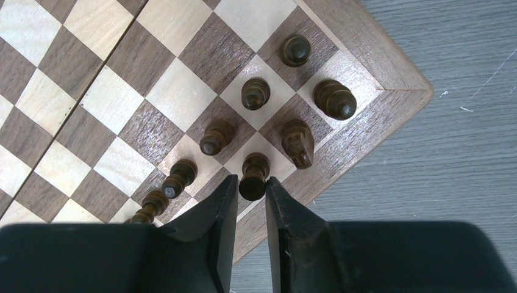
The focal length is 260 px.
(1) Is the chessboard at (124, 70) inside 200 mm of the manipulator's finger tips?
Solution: yep
